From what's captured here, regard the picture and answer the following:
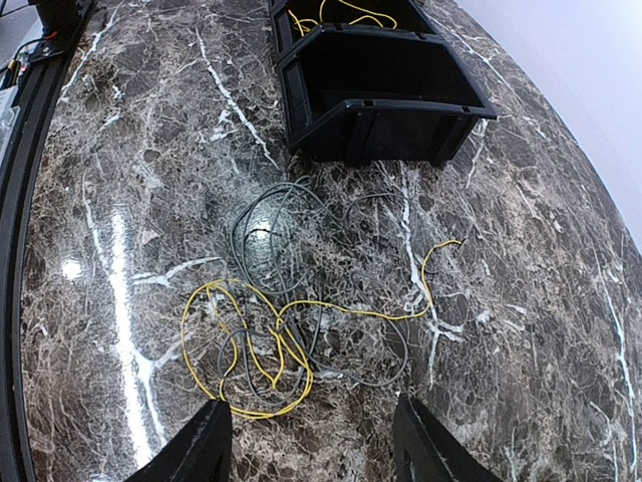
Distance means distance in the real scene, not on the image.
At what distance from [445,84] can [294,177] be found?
18.7 cm

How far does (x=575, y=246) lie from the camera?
31.0 cm

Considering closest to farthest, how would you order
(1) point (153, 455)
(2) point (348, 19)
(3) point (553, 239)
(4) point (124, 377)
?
(1) point (153, 455) → (4) point (124, 377) → (3) point (553, 239) → (2) point (348, 19)

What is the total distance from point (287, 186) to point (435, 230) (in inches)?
5.34

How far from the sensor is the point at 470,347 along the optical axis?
9.71 inches

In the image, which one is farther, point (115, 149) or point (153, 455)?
point (115, 149)

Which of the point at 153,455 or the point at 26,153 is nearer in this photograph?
the point at 153,455

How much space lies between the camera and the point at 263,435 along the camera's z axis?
7.97 inches

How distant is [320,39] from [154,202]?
21.2cm

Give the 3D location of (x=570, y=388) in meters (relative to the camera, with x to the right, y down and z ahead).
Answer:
(0.241, 0.136, 0.237)

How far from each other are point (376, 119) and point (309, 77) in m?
0.123

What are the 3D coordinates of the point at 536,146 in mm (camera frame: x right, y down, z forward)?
(294, -125, 373)

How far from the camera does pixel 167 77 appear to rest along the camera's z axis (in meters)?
0.339

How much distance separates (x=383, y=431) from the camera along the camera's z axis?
212mm

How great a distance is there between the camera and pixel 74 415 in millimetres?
184

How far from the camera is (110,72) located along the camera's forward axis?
13.28 inches

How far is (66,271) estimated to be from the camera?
0.230 meters
